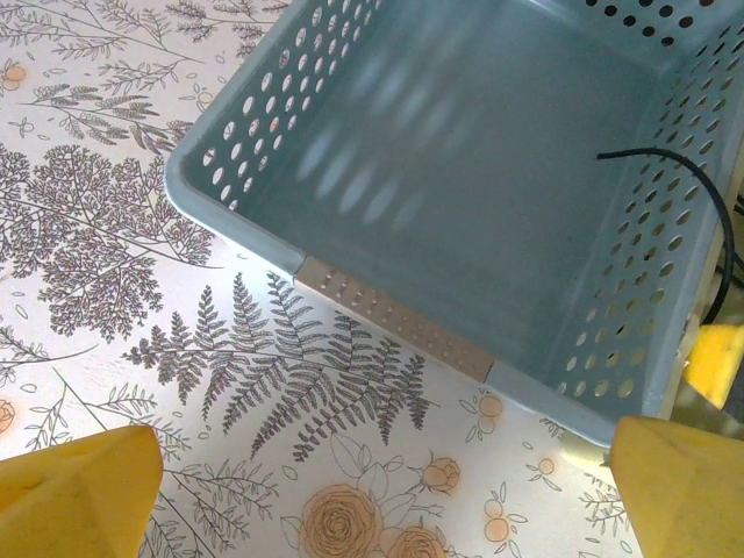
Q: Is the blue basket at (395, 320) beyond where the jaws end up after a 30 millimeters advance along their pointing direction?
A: yes
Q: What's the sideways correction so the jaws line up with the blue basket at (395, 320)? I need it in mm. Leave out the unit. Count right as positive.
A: 5
